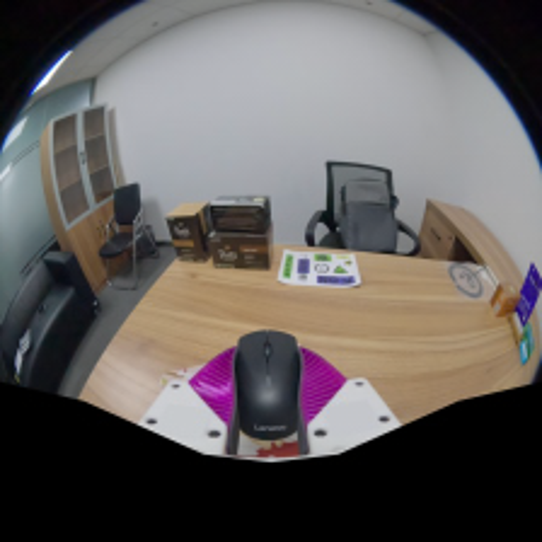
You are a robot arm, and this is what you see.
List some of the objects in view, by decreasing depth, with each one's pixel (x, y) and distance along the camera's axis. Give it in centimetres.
- black office chair: [127, 199]; 155.0 cm
- black office chair: [361, 202]; 102.3 cm
- low wooden cabinet: [439, 238]; 93.5 cm
- white printed paper sheet: [296, 267]; 53.9 cm
- brown cardboard box: [228, 250]; 51.5 cm
- brown cardboard box: [189, 228]; 51.4 cm

